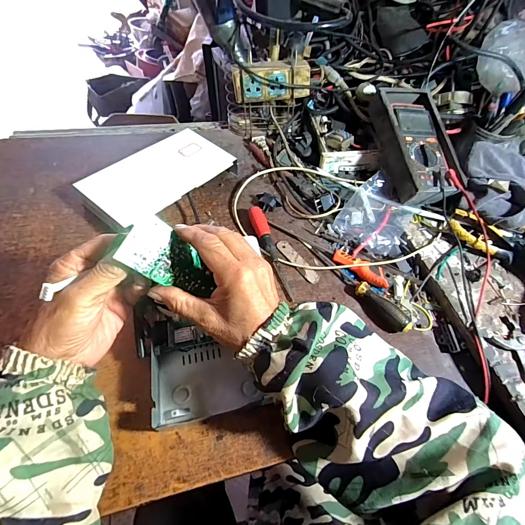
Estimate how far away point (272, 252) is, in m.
0.46
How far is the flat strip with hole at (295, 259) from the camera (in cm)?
47.5
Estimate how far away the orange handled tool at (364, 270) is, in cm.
46.3
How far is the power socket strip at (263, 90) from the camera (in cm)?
54.4
